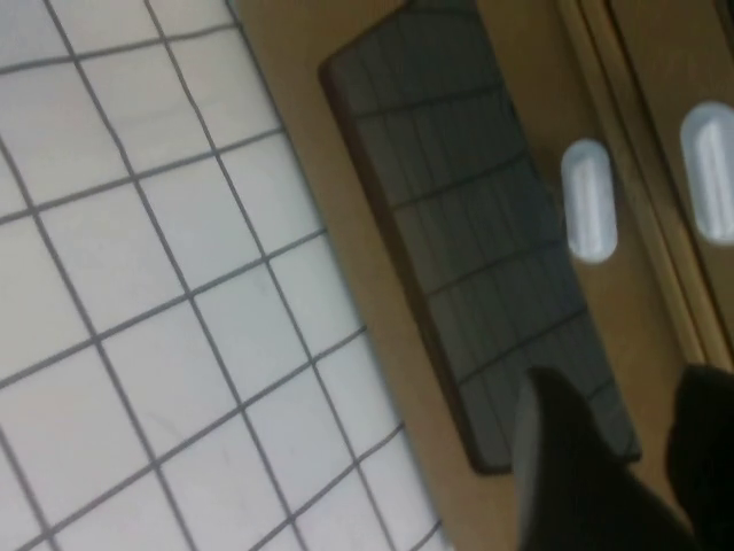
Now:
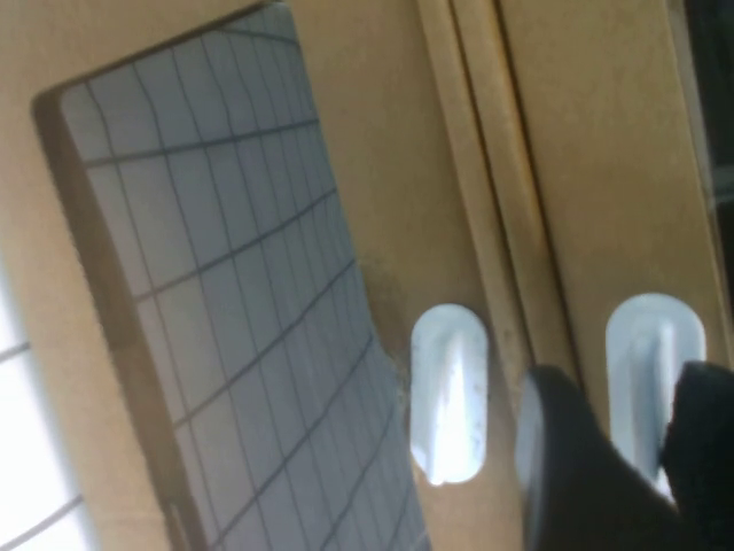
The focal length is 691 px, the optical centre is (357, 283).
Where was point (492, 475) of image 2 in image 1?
[624, 252]
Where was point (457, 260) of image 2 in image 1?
[582, 109]
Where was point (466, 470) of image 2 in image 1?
[605, 246]
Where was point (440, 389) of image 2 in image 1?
[581, 194]
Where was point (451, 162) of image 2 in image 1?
[570, 47]
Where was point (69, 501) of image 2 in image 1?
[358, 329]
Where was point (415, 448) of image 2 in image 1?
[571, 242]
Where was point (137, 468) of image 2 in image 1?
[398, 296]
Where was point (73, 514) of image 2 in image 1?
[360, 337]
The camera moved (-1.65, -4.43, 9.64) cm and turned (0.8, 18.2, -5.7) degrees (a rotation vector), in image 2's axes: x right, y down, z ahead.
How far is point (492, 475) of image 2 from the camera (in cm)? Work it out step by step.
Match in image 1: (624, 252)
Lens distortion: small
With the camera's turn undone = (624, 252) rotated by (-0.8, -18.2, 5.7) degrees = (394, 278)
Parallax in y = 278 - 475 = -197 px
Pixels from centre = 278 - 283 = -5 px
Depth = (focal length * move down - pixels from centre * move ahead) / parallax = (691 * (-4.43) - (-5) * 9.64) / (-197) = (-3061.13 - (-48.2)) / (-197) = -3012.93 / (-197) = 15.3 cm
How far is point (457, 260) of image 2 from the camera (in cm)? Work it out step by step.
Match in image 1: (582, 109)
Lens distortion: small
With the camera's turn undone = (582, 109) rotated by (-0.8, -18.2, 5.7) degrees = (370, 139)
Parallax in y = 139 - 260 = -121 px
Pixels from centre = 139 - 283 = -144 px
Depth = (focal length * move down - pixels from centre * move ahead) / parallax = (691 * (-4.43) - (-144) * 9.64) / (-121) = (-3061.13 - (-1388.16)) / (-121) = -1672.97 / (-121) = 13.8 cm
